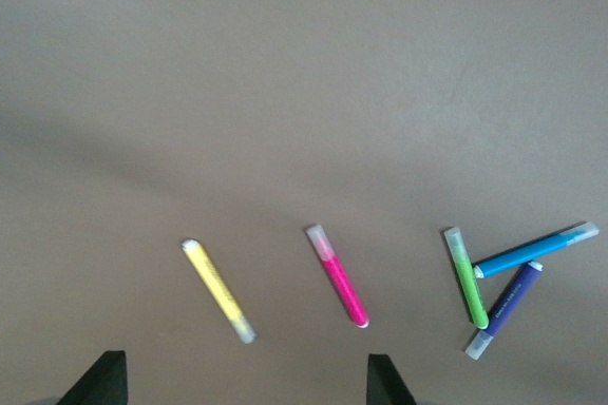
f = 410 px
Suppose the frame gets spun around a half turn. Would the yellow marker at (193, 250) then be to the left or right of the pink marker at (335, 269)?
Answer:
Right.
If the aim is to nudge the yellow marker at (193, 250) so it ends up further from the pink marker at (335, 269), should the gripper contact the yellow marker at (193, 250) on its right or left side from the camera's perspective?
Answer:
Right.
